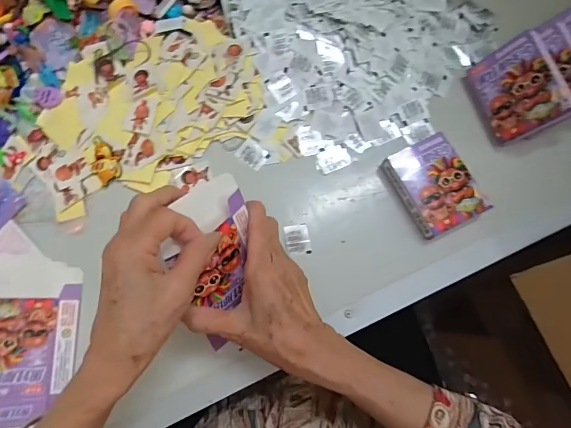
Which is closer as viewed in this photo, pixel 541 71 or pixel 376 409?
pixel 376 409

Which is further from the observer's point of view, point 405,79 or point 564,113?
point 405,79

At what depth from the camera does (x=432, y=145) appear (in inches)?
16.05

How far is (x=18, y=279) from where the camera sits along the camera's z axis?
1.197 ft

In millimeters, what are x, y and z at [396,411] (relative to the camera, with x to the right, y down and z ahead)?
(85, 152, 310)

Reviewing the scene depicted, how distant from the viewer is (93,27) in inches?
17.47

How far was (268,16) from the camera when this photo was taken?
0.429 meters

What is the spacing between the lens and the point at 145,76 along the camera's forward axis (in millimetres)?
414

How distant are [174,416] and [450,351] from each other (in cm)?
86.0

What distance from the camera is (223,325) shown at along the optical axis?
309 mm

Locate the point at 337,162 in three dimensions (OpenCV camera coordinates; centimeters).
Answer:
(5.4, -5.5, 42.2)

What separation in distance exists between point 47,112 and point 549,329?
548mm

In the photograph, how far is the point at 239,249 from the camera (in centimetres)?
33.4

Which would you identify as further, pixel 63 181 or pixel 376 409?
pixel 63 181

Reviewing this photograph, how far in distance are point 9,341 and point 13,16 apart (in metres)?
0.355

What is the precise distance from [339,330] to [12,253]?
1.099ft

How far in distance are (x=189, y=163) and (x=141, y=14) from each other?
0.634 ft

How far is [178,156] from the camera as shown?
0.414m

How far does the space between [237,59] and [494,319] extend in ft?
1.960

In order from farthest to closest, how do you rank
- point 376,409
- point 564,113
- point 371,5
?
point 371,5 > point 564,113 > point 376,409

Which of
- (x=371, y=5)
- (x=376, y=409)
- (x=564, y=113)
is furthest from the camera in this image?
(x=371, y=5)

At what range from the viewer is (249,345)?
1.003 feet

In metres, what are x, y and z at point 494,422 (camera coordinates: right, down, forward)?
(0.168, 0.168, 0.330)
